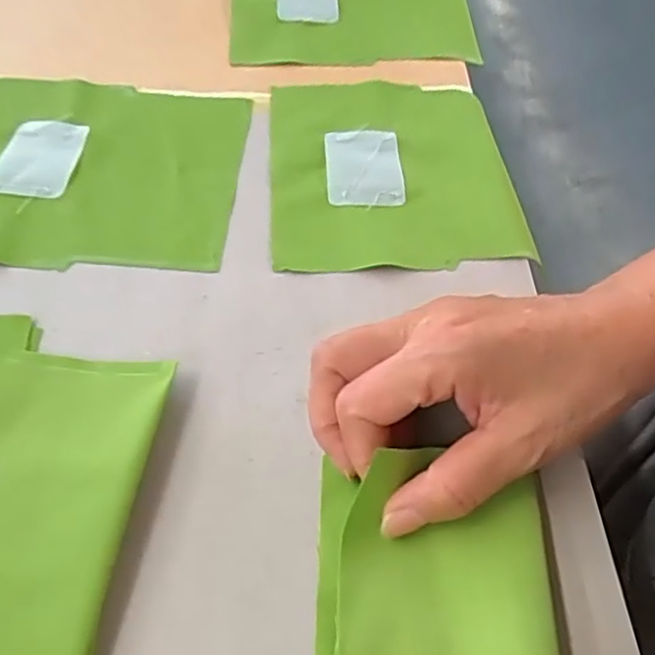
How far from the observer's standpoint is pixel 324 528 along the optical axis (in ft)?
0.856

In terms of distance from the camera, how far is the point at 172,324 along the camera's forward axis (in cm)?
32.0

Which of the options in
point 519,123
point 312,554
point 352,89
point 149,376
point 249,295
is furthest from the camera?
point 519,123

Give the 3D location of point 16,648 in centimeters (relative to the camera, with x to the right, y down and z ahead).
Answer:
(-10.8, 11.1, 22.7)

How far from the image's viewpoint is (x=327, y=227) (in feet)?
1.188

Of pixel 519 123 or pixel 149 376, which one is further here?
pixel 519 123

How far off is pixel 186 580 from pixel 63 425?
0.085 metres

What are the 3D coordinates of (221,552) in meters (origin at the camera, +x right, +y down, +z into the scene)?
(-0.041, 0.087, 0.258)

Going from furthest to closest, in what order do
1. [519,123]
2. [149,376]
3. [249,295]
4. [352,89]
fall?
[519,123], [352,89], [249,295], [149,376]

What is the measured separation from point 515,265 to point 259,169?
15.3 cm

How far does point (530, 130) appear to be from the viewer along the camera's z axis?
1622 millimetres

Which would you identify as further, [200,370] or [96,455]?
[200,370]

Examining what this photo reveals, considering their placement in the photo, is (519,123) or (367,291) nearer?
(367,291)

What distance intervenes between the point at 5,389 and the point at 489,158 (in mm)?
282

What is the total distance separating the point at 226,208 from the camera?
37.3 cm

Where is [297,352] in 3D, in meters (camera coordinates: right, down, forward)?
(-0.014, 0.012, 0.314)

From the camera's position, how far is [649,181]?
1556 mm

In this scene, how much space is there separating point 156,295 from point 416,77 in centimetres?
23.2

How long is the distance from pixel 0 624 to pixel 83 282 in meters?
0.163

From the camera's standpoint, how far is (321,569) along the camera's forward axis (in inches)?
9.93

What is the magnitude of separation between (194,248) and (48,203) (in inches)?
3.33

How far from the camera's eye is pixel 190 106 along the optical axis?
16.40 inches

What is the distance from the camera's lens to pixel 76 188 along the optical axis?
37.1 centimetres
